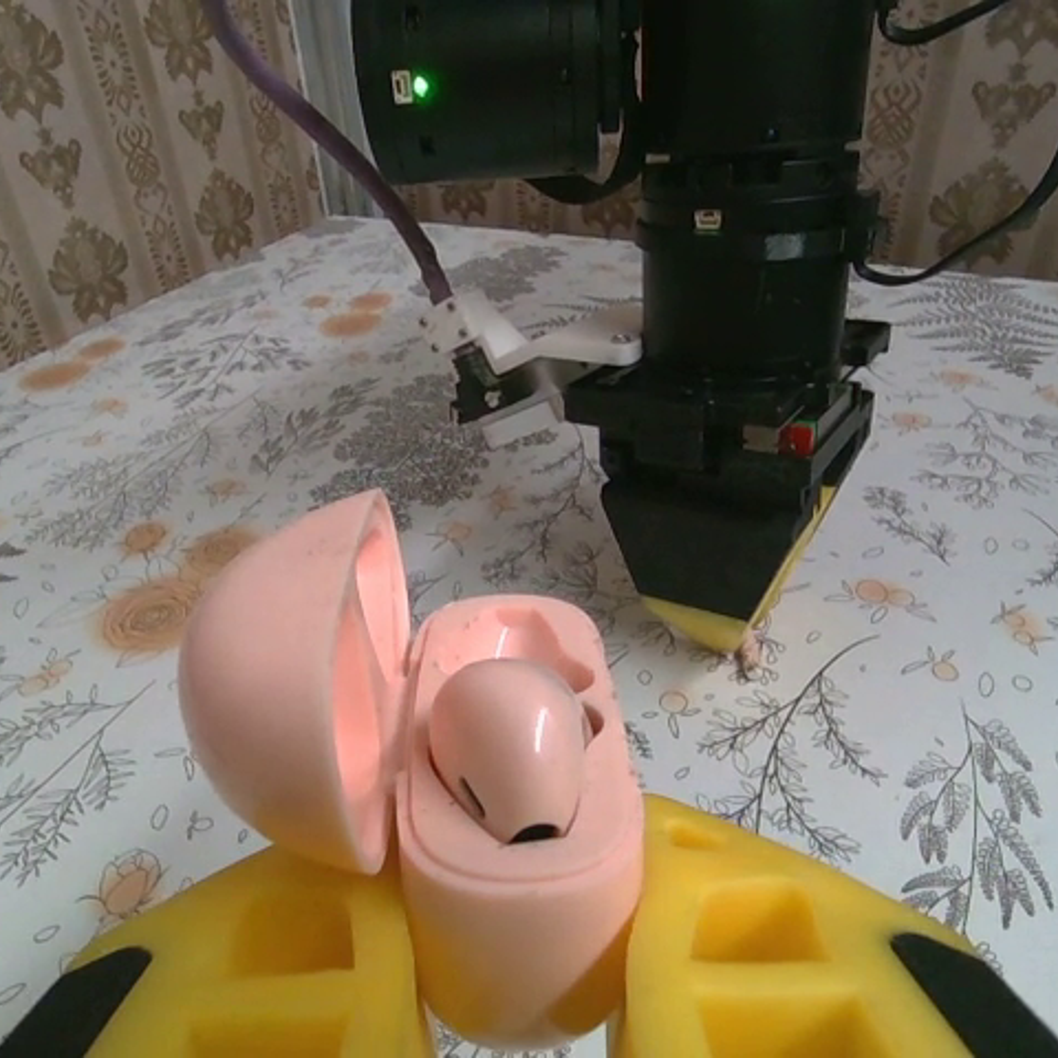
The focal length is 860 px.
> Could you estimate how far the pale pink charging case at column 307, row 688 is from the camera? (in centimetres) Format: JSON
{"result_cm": 6.1}
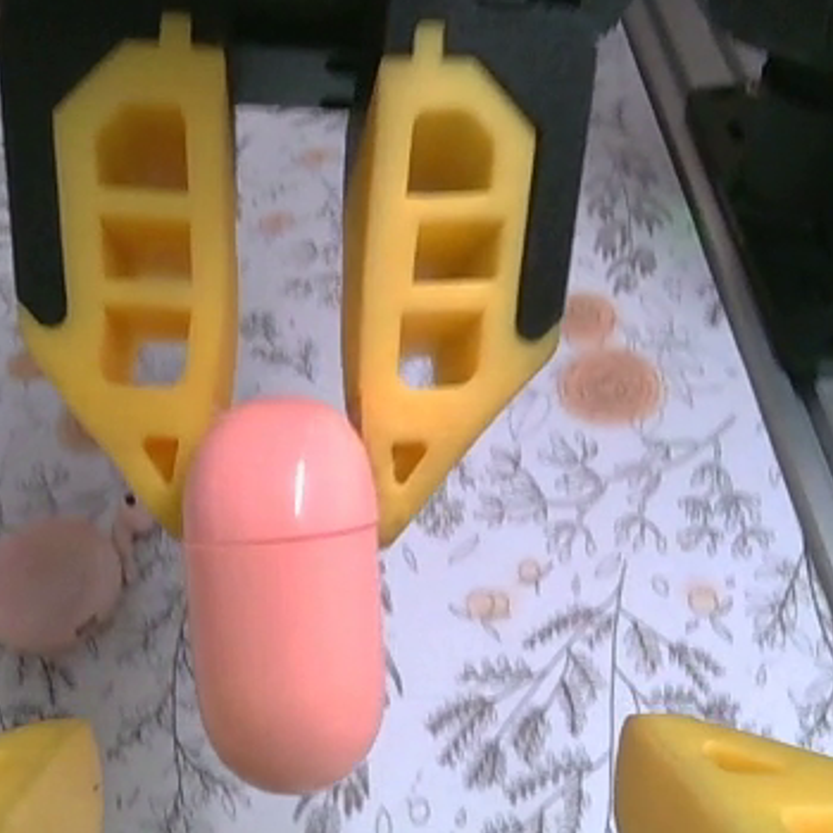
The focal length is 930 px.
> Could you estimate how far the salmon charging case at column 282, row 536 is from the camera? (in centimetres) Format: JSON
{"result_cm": 9.5}
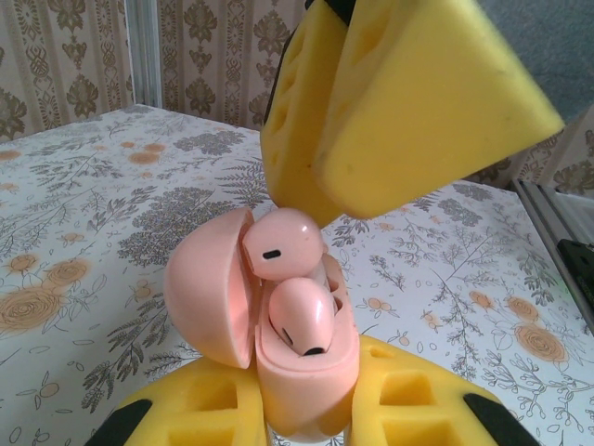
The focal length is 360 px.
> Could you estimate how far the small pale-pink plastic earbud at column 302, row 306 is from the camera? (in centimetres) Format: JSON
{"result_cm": 6.4}
